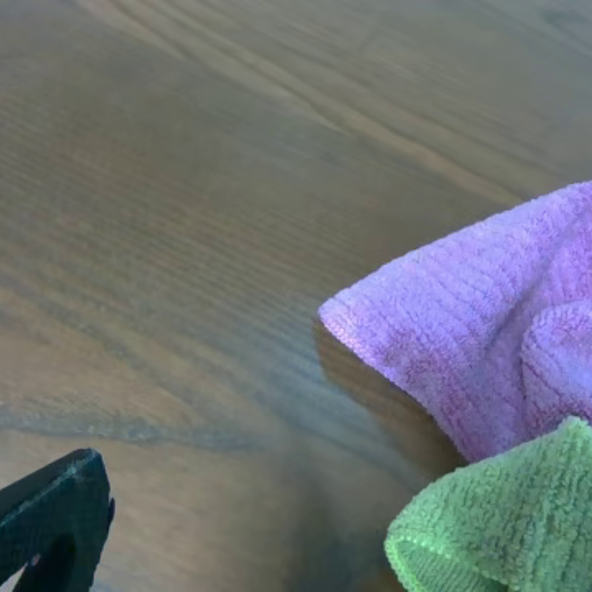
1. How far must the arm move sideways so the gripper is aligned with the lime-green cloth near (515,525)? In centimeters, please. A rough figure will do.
Just about 4 cm to the right.
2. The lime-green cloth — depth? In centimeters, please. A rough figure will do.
The lime-green cloth sits about 14 cm away.
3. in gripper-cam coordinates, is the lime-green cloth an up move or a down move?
The answer is down.
